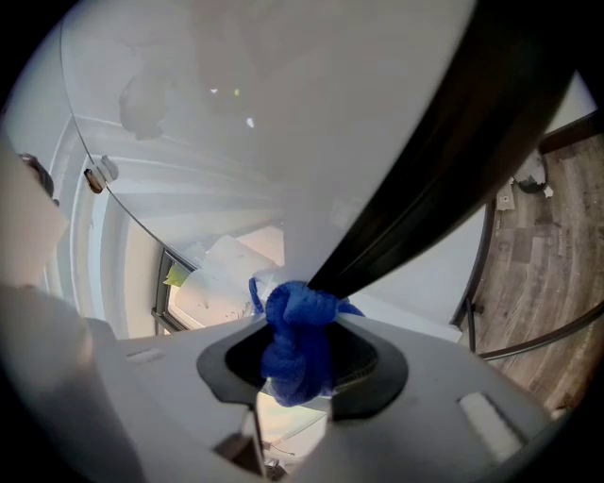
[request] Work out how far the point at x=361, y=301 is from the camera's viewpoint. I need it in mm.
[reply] roughly 408 mm
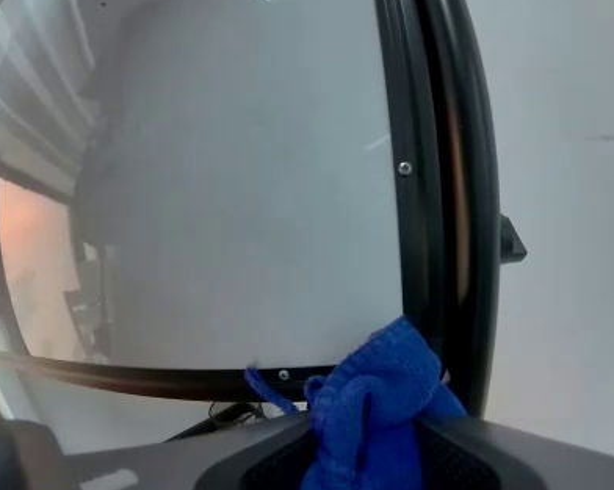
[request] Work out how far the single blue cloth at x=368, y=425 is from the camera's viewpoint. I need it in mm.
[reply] roughly 72 mm
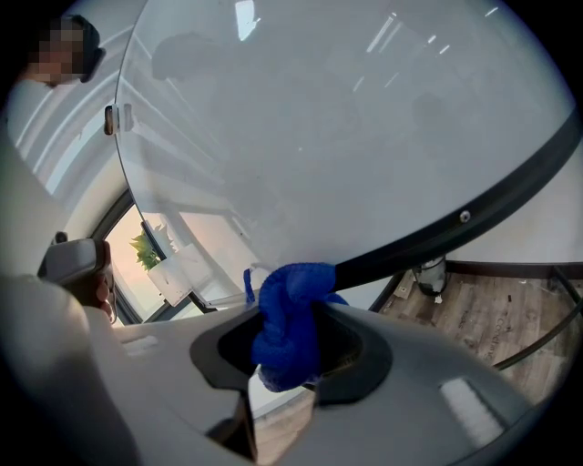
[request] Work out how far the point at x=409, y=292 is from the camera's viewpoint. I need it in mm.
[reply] roughly 691 mm
